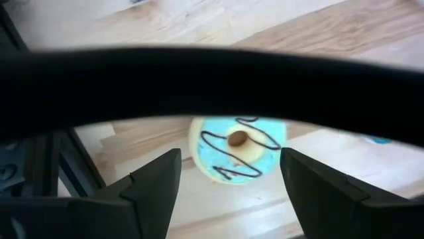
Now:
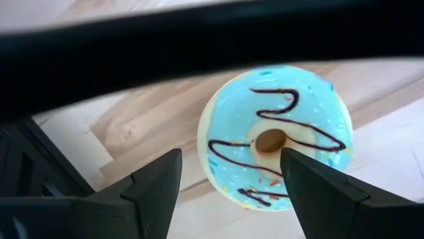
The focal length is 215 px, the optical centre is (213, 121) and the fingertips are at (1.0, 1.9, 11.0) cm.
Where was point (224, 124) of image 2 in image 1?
[214, 122]
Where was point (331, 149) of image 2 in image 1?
[272, 148]
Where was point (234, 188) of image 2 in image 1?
[211, 165]
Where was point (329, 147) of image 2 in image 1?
[272, 147]
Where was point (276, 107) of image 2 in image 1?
[248, 117]
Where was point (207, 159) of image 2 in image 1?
[197, 143]
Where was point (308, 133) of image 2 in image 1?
[262, 137]
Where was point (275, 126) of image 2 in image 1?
[244, 129]
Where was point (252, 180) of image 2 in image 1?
[223, 161]
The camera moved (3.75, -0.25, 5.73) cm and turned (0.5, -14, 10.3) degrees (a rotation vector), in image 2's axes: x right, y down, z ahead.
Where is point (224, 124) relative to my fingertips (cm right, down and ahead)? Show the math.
Same point in image 1: (214, 122)
Lens distortion: small
Corrected for the turn = (214, 122) rotated by (-0.5, 14, -10.3) degrees = (268, 119)
Parallax in x = 268 − 224 = 44 px
Pixels from centre = 268 − 213 = 55 px
Depth = (focal length × move right − pixels from centre × move ahead) / parallax = (215 × 3.75 − 55 × 5.73) / 44 = (806.25 − 315.15) / 44 = 491.1 / 44 = 11.2 cm
Right of the camera = (x − centre x) × depth / focal length = (224 − 213) × 11.2 / 215 = 0.6 cm
Down from the camera = (y − centre y) × depth / focal length = (124 − 121) × 11.2 / 215 = 0.2 cm
Offset = (right, down, depth) − fingertips = (0.6, 0.2, 11.2) − (1.0, 1.9, 11.0) = (-0.4, -1.7, 0.2) cm
Between the fingers? maybe
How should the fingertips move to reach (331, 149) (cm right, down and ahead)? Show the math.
Same point in image 1: (272, 148)
Lens distortion: small, but the shift is too small to rely on once the turn is undone
Estimated depth ≈ 10.8 cm
Right of the camera = (x − centre x) × depth / focal length = (331 − 213) × 10.8 / 215 = 5.9 cm
Down from the camera = (y − centre y) × depth / focal length = (149 − 121) × 10.8 / 215 = 1.4 cm
Offset = (right, down, depth) − fingertips = (5.9, 1.4, 10.8) − (1.0, 1.9, 11.0) = (4.9, -0.5, -0.2) cm
Between the fingers? maybe
